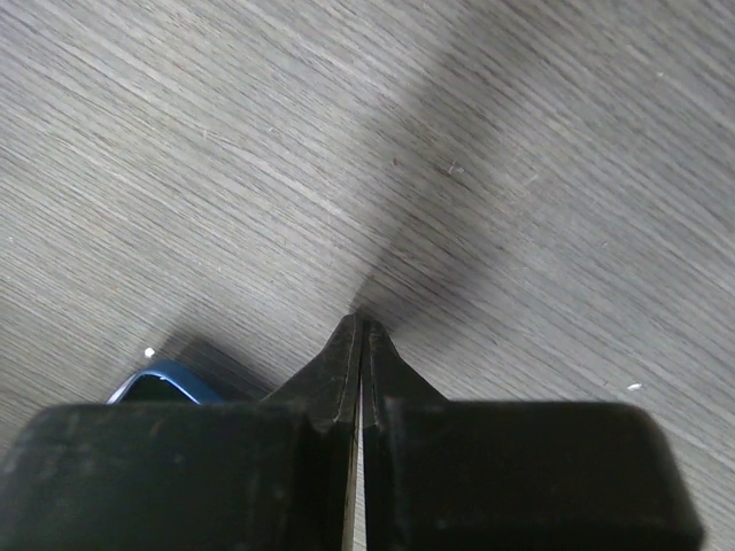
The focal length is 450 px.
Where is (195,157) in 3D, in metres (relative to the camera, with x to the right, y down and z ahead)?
(-0.051, -0.035, 0.133)

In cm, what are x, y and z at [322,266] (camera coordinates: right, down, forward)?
(-1.5, -0.3, 14.3)

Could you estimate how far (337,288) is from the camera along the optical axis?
14.6 centimetres

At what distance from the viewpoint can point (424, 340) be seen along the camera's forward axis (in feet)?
0.490

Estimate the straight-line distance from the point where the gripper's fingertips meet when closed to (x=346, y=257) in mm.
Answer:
25

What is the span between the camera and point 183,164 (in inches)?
5.28

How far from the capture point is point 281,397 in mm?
81

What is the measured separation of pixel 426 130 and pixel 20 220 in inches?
5.53

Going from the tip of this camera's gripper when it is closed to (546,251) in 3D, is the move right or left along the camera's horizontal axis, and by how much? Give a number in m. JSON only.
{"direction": "right", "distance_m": 0.054}

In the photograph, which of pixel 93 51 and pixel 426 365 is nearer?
pixel 93 51

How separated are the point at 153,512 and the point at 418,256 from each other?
11.3cm

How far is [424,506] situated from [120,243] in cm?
15.2

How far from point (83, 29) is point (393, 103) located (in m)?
0.087

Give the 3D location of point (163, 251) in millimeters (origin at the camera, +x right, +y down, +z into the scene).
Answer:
(-69, -8, 149)

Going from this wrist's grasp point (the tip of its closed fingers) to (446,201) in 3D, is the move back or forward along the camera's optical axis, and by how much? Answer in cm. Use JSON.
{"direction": "back", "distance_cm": 2.2}

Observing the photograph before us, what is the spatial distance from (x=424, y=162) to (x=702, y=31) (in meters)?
0.069

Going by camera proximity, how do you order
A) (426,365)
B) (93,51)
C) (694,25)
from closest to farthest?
(694,25), (93,51), (426,365)

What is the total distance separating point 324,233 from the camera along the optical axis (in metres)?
0.137

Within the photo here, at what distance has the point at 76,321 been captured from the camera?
0.169m

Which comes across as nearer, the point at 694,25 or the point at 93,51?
the point at 694,25

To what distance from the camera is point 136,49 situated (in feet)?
0.398

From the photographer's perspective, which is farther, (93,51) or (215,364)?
(215,364)

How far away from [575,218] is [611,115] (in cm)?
2.8

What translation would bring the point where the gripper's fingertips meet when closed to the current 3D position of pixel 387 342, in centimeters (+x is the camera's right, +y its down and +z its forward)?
(0.8, 0.0, -3.3)

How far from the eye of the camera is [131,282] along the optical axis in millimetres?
157

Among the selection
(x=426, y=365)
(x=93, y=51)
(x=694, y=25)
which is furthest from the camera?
(x=426, y=365)

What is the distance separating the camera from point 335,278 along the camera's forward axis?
0.472ft
